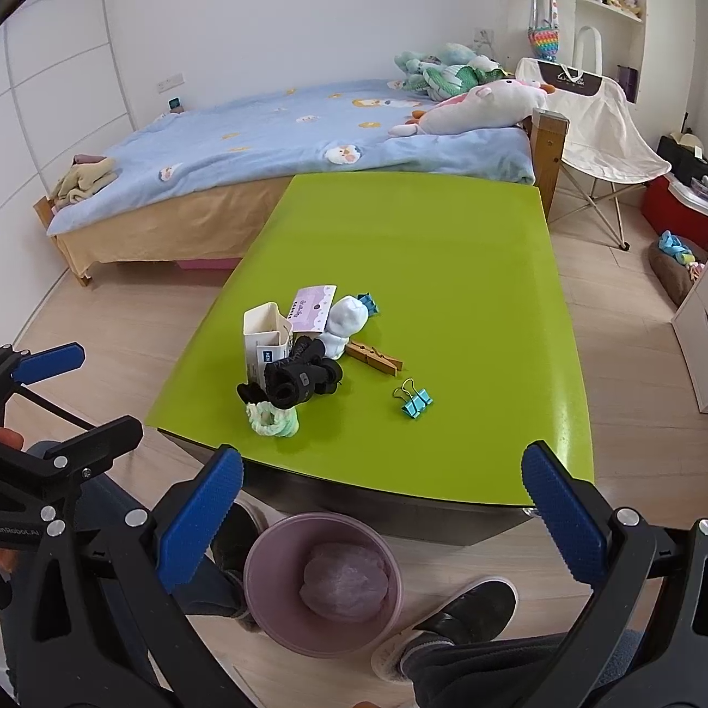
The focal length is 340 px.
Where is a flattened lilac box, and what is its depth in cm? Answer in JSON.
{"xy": [313, 307], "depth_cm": 32.6}
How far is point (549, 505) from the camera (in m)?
0.084
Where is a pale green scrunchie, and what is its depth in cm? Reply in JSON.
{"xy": [273, 420], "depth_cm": 26.8}
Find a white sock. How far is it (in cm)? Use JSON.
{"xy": [346, 322], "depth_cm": 31.6}
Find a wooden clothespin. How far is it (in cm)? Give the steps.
Pixel: (376, 356)
Edges: (346, 345), (400, 371)
Size in pixels = √((400 − 346)² + (371 − 345)²) = 60 px
Real size ≈ 6.1 cm
Distance from the camera = focal length × real size ÷ size in pixels = 340 × 6.1 ÷ 60 = 34.6 cm
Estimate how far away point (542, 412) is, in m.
0.287
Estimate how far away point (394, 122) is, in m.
0.825
